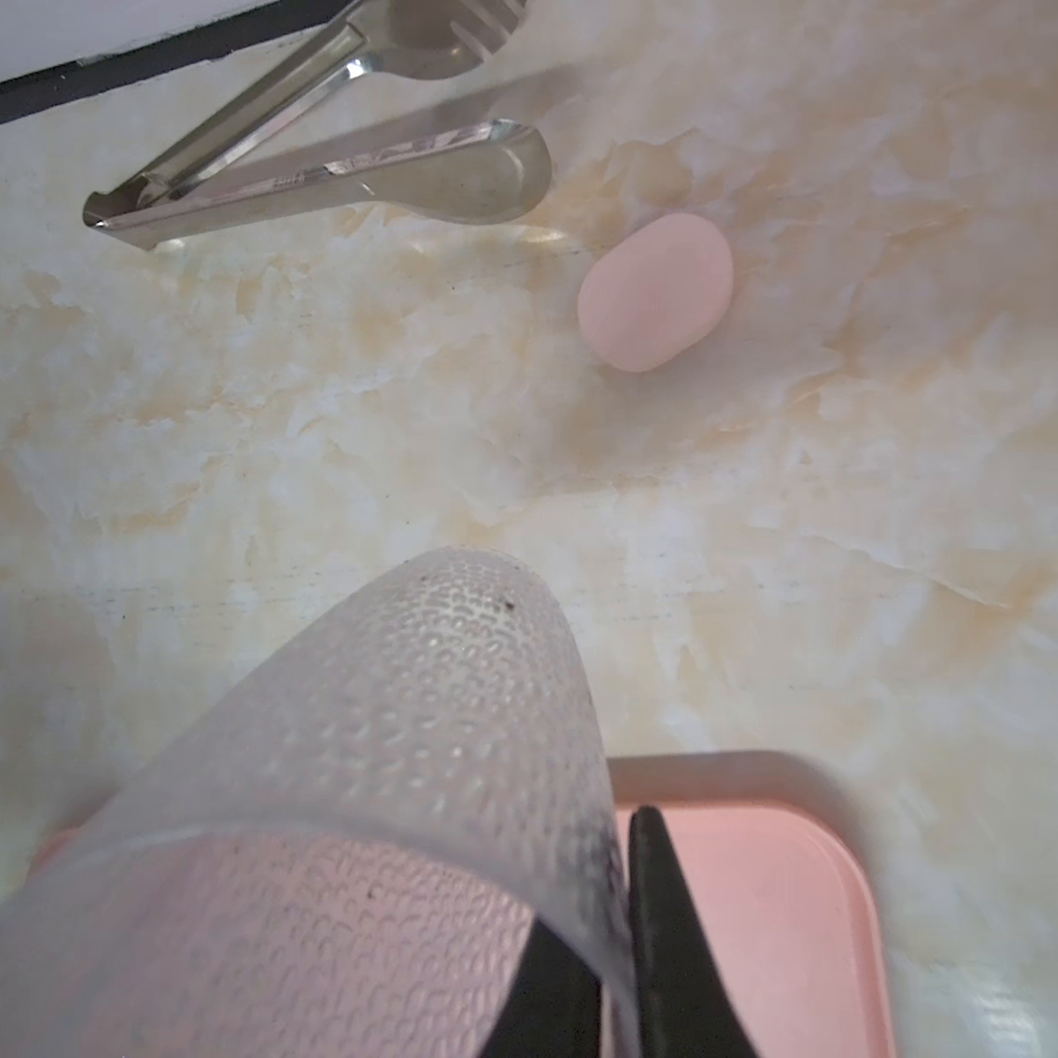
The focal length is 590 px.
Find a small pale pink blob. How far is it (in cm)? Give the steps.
Pixel: (659, 288)
Edge pixels: (586, 340), (728, 245)
Size in the image = sqrt((728 - 586)^2 + (340 - 245)^2) = 171 px
Real size: about 5.9 cm
Depth = focal length * real size / size in the image = 590 * 5.9 / 171 = 20.4 cm
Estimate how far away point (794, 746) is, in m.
0.217
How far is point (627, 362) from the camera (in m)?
0.218
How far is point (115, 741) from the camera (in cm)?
29.1
